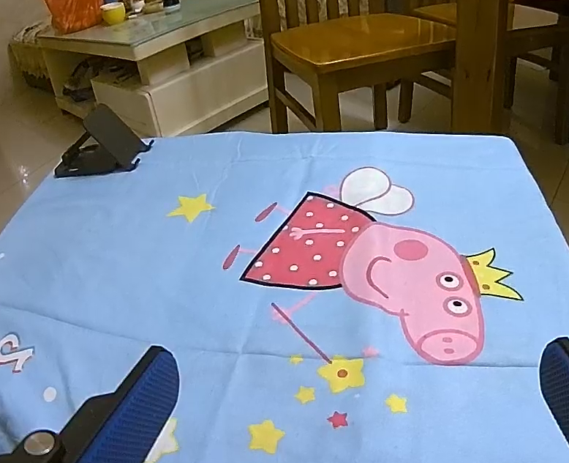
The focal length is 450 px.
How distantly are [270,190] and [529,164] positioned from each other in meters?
1.10

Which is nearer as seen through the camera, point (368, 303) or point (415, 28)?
point (368, 303)

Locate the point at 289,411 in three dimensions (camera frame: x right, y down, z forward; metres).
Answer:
(0.001, 0.112, 0.266)

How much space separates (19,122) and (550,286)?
8.932 ft

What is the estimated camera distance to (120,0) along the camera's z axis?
66.52 inches

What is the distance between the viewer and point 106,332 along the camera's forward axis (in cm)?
34.9

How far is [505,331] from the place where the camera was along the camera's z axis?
0.29 m

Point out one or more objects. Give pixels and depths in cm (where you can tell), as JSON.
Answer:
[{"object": "black folding phone stand", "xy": [99, 146]}, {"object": "blue cartoon-pig cloth", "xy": [220, 303], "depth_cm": 35.6}]

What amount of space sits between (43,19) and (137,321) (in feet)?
9.85

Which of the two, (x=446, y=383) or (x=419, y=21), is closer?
(x=446, y=383)

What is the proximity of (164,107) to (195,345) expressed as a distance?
4.107 feet

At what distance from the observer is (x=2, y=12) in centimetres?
248.8

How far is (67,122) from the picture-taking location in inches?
80.24

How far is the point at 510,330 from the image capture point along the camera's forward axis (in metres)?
0.29

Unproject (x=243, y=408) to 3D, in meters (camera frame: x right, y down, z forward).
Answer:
(-0.029, 0.113, 0.274)

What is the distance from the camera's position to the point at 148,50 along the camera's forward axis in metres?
1.29

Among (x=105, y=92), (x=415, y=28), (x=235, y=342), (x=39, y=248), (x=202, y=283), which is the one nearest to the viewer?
(x=235, y=342)

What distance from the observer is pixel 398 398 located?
260 millimetres
